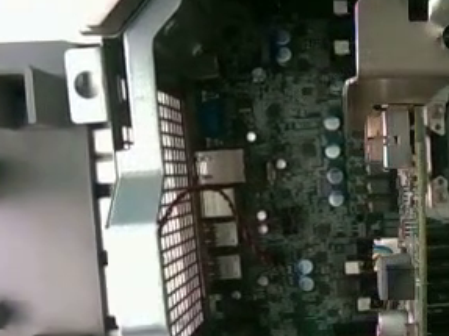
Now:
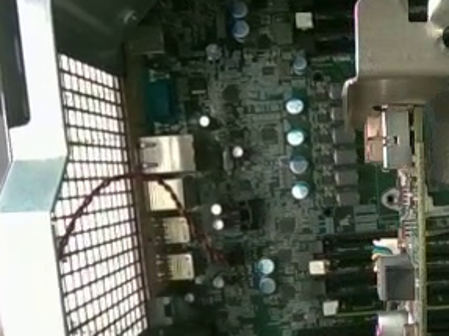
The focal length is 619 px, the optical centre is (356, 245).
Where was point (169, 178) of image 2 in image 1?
[224, 188]
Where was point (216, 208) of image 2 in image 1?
[261, 214]
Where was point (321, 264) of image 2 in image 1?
[355, 265]
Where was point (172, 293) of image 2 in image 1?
[222, 290]
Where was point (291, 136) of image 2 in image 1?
[329, 150]
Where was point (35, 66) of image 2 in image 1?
[139, 100]
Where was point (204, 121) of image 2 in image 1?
[251, 136]
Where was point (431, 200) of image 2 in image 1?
out of view
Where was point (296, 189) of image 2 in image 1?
[332, 198]
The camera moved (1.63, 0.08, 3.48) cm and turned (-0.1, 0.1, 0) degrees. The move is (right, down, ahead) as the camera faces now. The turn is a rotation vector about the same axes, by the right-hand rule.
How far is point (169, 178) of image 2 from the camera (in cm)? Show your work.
In image 1: (224, 188)
Lens distortion: small
Corrected for the turn = (224, 188) rotated by (0.1, -0.1, 0) degrees = (223, 187)
Parallax in x = 223 − 169 = 54 px
Pixels from centre = 223 − 356 = -133 px
Depth = (focal length × move right − pixels from centre × move ahead) / parallax = (619 × 1.63 − (-133) × 3.48) / 54 = (1008.97 − (-462.84)) / 54 = 1471.81 / 54 = 27.3 cm
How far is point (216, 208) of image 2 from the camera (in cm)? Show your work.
In image 1: (261, 214)
Lens distortion: small
Corrected for the turn = (261, 214) rotated by (0.1, -0.1, 0) degrees = (260, 213)
Parallax in x = 260 − 216 = 44 px
Pixels from centre = 260 − 356 = -96 px
Depth = (focal length × move right − pixels from centre × move ahead) / parallax = (619 × 1.63 − (-96) × 3.48) / 44 = (1008.97 − (-334.08)) / 44 = 1343.05 / 44 = 30.5 cm
